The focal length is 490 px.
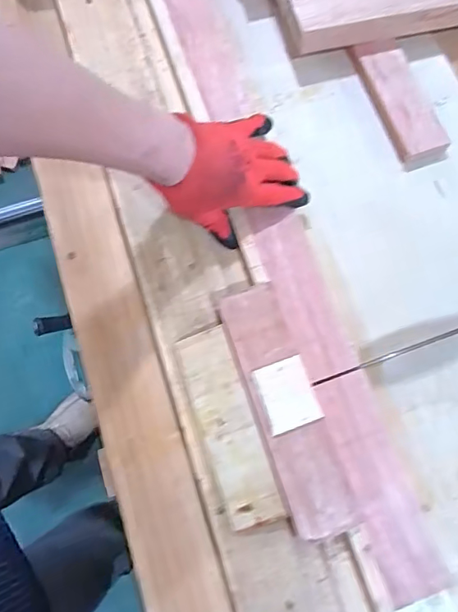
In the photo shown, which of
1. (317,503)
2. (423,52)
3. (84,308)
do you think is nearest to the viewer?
(317,503)

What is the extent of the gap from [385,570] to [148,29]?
0.641 meters

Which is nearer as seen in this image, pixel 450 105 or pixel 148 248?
pixel 148 248

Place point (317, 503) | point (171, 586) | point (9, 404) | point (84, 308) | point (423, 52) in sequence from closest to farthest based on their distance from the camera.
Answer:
point (317, 503) < point (171, 586) < point (84, 308) < point (423, 52) < point (9, 404)

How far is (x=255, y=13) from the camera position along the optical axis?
2.057ft

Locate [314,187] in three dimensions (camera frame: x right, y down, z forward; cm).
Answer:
(10.2, -14.1, 57.3)

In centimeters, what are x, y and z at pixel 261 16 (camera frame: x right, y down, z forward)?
(4.3, -39.1, 62.7)

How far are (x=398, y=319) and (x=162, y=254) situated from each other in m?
0.264

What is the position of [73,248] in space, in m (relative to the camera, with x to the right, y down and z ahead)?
(-0.176, -0.067, 0.558)

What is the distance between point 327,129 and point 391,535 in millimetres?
437

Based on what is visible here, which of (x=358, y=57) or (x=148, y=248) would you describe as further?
(x=358, y=57)

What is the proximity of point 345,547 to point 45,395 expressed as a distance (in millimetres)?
1033

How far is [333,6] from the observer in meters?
0.560

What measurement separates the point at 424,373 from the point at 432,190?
213mm

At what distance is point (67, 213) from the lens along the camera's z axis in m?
0.570

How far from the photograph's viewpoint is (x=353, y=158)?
572 millimetres

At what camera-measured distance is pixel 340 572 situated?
0.464 m

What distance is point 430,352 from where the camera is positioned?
52.6 cm

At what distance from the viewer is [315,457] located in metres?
0.443

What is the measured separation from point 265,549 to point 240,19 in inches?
24.21

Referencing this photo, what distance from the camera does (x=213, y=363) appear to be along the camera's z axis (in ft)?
1.569

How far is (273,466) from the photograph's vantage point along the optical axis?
0.449 meters

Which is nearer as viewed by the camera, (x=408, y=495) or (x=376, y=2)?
(x=408, y=495)
